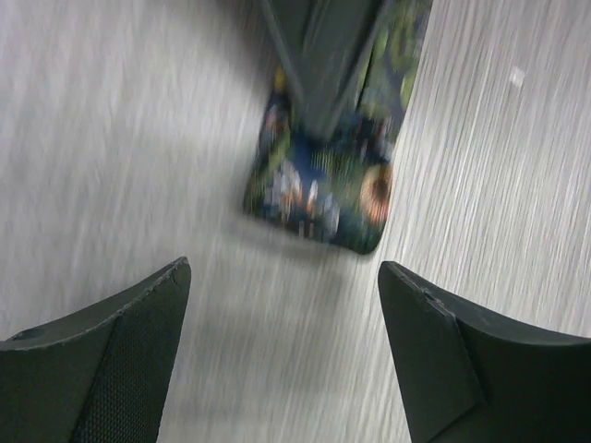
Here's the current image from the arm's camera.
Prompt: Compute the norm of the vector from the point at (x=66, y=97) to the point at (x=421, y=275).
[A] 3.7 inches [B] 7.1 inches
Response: B

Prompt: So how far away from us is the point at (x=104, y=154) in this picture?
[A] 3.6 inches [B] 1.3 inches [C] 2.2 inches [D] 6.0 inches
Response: D

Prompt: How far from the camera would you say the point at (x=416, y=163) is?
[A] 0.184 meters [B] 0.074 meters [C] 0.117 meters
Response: A

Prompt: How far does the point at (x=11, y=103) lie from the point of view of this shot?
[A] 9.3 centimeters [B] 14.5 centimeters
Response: B

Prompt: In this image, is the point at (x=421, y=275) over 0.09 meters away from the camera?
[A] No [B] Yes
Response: B

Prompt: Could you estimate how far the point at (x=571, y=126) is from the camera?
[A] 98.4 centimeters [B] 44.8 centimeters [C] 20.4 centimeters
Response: C

